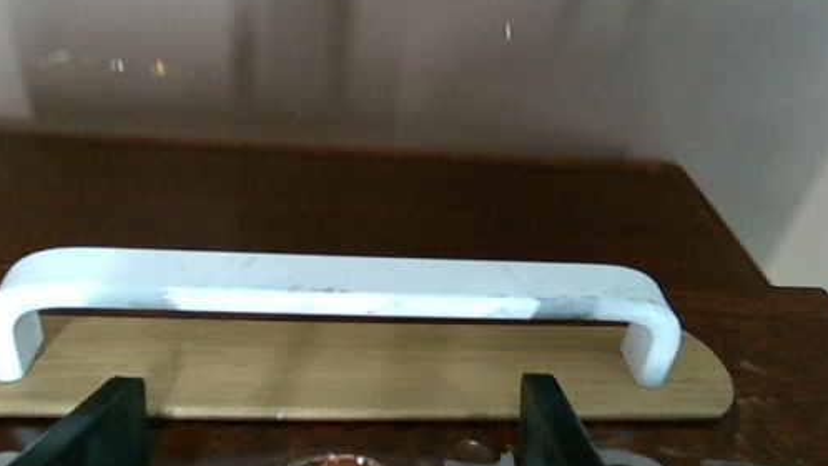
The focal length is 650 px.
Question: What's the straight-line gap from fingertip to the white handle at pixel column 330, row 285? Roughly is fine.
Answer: Roughly 3 centimeters

